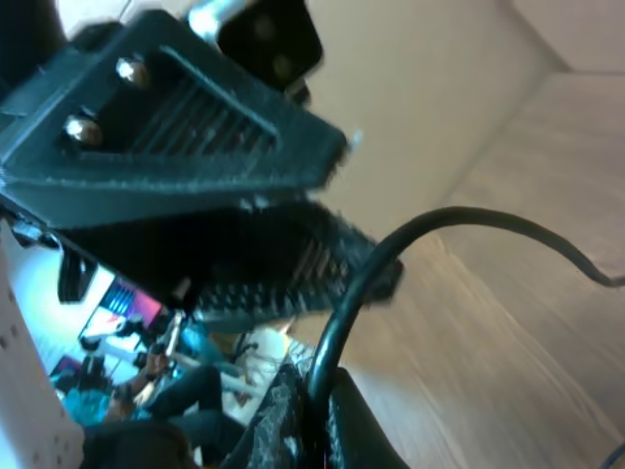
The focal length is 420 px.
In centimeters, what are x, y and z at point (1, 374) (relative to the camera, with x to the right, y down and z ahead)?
(-17.1, 7.7, 23.5)

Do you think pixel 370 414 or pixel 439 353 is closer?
pixel 370 414

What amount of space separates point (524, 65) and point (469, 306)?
483mm

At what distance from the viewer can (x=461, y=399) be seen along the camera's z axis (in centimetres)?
56.1

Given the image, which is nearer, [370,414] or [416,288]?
[370,414]

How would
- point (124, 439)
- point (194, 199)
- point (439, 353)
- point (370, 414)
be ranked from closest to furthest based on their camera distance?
1. point (370, 414)
2. point (194, 199)
3. point (124, 439)
4. point (439, 353)

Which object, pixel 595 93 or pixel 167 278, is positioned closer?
pixel 167 278

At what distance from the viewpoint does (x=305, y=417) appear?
7.5cm

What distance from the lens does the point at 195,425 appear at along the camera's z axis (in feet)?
6.28

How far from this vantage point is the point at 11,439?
0.25 metres

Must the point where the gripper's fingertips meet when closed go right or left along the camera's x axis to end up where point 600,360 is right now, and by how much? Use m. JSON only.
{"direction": "right", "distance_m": 0.301}

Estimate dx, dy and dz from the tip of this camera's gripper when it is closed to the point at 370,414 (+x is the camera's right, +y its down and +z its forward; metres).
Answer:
(0.007, -0.004, -0.024)

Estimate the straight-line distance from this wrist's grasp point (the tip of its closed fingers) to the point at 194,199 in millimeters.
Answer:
51

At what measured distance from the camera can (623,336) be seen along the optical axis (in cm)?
42.5

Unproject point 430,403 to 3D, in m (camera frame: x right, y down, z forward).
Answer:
(0.171, 0.244, 0.605)

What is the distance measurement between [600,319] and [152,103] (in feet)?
1.69

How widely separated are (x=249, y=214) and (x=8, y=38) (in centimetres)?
11.6

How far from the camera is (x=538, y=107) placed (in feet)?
2.50

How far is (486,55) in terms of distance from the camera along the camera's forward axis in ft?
2.53

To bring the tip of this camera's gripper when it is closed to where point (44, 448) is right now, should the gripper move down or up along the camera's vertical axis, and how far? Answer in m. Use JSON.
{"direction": "down", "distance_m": 0.097}

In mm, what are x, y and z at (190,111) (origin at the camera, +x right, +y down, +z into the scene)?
(-31, -32, 109)

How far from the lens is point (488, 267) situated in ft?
2.14

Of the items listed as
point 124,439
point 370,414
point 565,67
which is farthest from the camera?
point 565,67

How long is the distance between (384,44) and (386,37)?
1.3 centimetres

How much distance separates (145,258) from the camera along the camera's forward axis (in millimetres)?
145

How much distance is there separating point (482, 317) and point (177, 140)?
594 millimetres

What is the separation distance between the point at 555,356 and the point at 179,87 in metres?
0.52
